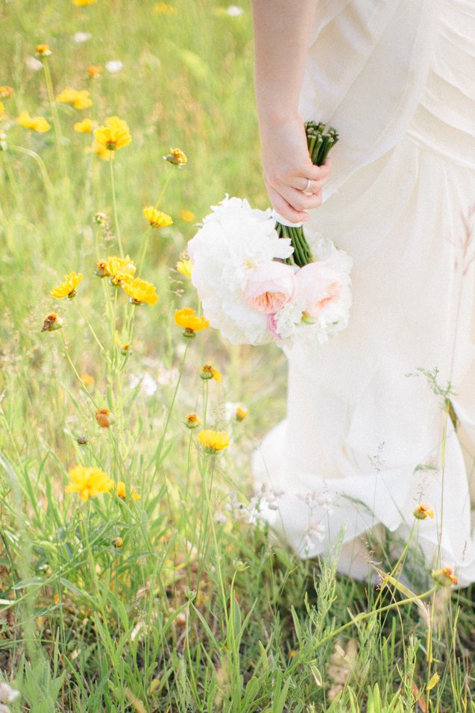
<question>Depth to the green stem at pixel x=115, y=204, please.</question>
<answer>About 4.3 feet.</answer>
<question>Can you measure the spot at pixel x=367, y=520 to the bound stem bundle at pixel x=318, y=157?</question>
<answer>About 1.7 feet.</answer>
<question>the spot at pixel x=408, y=71 or the spot at pixel x=342, y=385 nearer to camera</question>
<answer>The spot at pixel x=408, y=71.</answer>
<question>the spot at pixel x=442, y=77 vs the spot at pixel x=367, y=520, which is further away</question>
<answer>The spot at pixel x=367, y=520.</answer>
<question>From where this photo was taken, how far away is the bouquet?</question>
<answer>About 4.1 feet.</answer>
<question>If you stretched a string from the bouquet at pixel x=271, y=272 straight to the green stem at pixel x=115, y=204, how long would it be?</question>
<answer>About 0.7 feet.</answer>
<question>3 feet: is the bound stem bundle farther than that from the camera? Yes or no?</question>
<answer>Yes.</answer>
